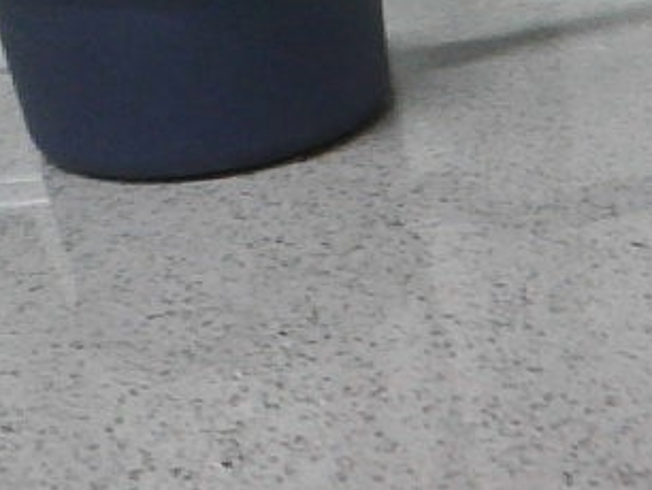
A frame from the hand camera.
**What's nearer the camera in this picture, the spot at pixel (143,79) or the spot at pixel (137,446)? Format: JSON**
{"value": "spot at pixel (137,446)"}

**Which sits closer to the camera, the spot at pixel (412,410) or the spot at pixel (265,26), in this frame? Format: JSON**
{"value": "spot at pixel (412,410)"}

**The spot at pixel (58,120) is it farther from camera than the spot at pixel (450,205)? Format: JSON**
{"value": true}

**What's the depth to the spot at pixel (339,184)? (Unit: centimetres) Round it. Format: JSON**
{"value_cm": 40}

